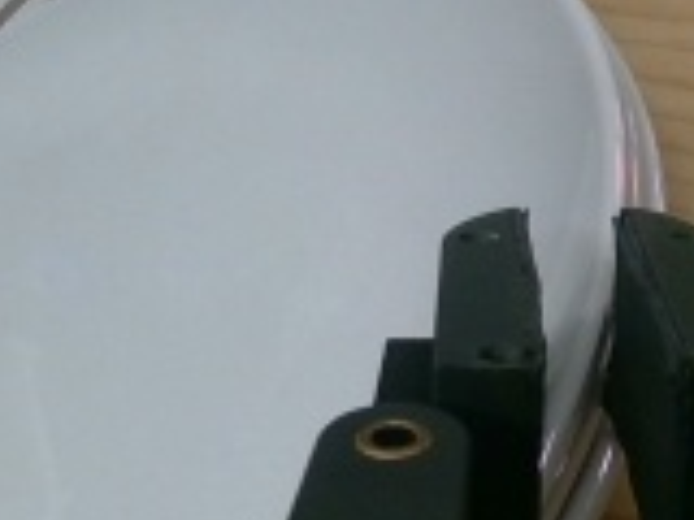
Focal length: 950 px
**How far does the camera sit from the plate near x=114, y=253?**
About 20.4 centimeters from the camera.

**From where this photo was taken, how far away is the spot at pixel x=275, y=266?**
About 18.3 centimeters.

**Please tell me the depth of the spot at pixel x=175, y=223 as seen from the camera.**
It's about 20.1 centimeters away.

**How far away from the viewer does the spot at pixel x=119, y=517 sit?**
About 16.3 centimeters.

